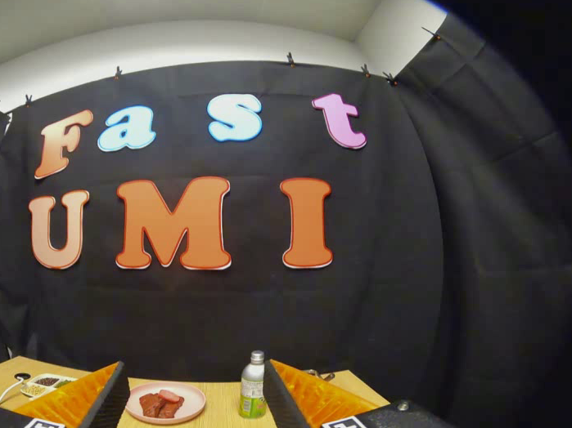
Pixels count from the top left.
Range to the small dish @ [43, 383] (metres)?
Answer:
approximately 0.336 m
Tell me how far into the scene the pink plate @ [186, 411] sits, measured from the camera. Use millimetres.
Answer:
approximately 414 mm
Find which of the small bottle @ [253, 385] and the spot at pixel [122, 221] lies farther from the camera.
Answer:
the spot at pixel [122, 221]
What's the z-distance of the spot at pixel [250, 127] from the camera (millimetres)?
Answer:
approximately 941 mm
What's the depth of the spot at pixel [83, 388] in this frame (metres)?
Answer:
approximately 0.069 m
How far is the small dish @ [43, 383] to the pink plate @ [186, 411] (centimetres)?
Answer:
approximately 41.6 cm
